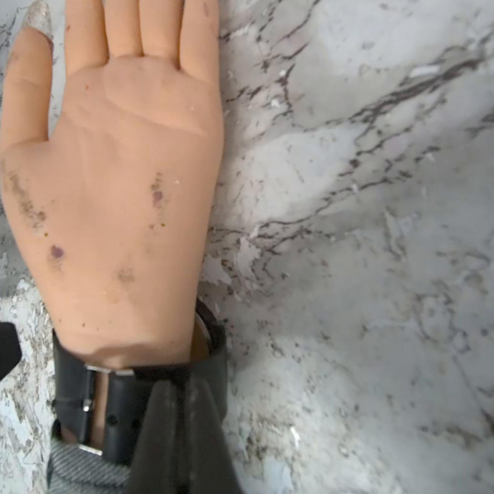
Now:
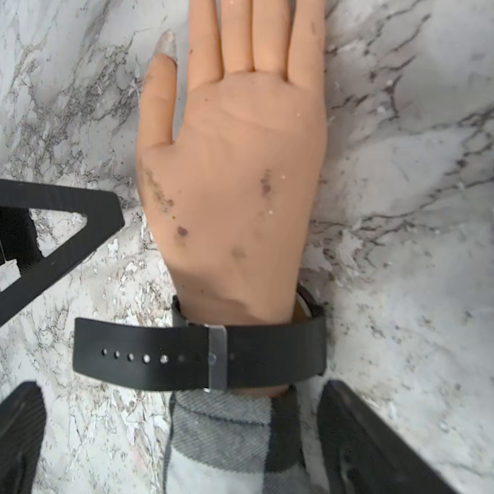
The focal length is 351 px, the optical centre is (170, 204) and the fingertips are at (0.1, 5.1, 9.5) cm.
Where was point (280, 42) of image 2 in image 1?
[171, 24]
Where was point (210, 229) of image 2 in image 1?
[92, 246]
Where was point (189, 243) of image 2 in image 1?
[66, 265]
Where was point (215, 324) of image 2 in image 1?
[99, 366]
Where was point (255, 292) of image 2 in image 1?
[147, 321]
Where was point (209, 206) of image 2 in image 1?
[90, 218]
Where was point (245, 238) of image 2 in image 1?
[134, 256]
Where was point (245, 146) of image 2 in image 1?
[133, 145]
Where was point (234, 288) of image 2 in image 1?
[121, 318]
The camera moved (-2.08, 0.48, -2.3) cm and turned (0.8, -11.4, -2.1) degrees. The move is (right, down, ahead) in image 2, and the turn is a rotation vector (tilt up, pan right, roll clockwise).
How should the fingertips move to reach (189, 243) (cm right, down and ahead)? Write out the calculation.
Match in image 1: (66, 265)
Lens distortion: small
Without the rotation = (66, 265) rotated by (-0.8, 11.4, 2.1) degrees = (136, 265)
Disparity in x = 136 - 189 = -53 px
Pixels from centre = 136 - 170 = -34 px
Depth = (focal length * move right - pixels from centre * move ahead) / disparity = (351 * (-2.08) - (-34) * (-2.3)) / (-53) = (-730.08 - 78.2) / (-53) = -808.28 / (-53) = 15.3 cm
Right of the camera = (x - centre x) * depth / focal length = (189 - 170) * 15.3 / 351 = 0.8 cm
Down from the camera = (y - centre y) * depth / focal length = (243 - 204) * 15.3 / 351 = 1.7 cm
Offset = (right, down, depth) - fingertips = (0.8, 1.7, 15.3) - (0.1, 5.1, 9.5) = (0.7, -3.4, 5.8) cm
Between the fingers? no
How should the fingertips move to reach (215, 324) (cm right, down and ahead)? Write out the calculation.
Match in image 1: (99, 366)
Lens distortion: small
Without the rotation = (99, 366) rotated by (-0.8, 11.4, 2.1) degrees = (164, 367)
Disparity in x = 164 - 215 = -51 px
Pixels from centre = 164 - 170 = -6 px
Depth = (focal length * move right - pixels from centre * move ahead) / disparity = (351 * (-2.08) - (-6) * (-2.3)) / (-51) = (-730.08 - 13.8) / (-51) = -743.88 / (-51) = 14.6 cm
Right of the camera ~ 1.9 cm
Down from the camera ~ 4.7 cm
Offset = (right, down, depth) - fingertips = (1.9, 4.7, 14.6) - (0.1, 5.1, 9.5) = (1.8, -0.4, 5.1) cm
Between the fingers? no
